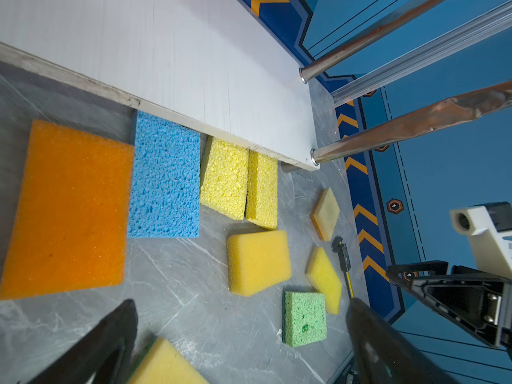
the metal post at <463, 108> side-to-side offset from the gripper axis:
10.7 in right.
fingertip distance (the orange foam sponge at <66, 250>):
5.5 in.
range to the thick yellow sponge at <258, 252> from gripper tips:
8.2 in.
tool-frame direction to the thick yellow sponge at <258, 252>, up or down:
Down.
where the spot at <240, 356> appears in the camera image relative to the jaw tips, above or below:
Below.
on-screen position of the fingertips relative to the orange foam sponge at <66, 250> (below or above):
Below.
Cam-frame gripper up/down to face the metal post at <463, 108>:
Up.
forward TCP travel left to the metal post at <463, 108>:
8.3 in.
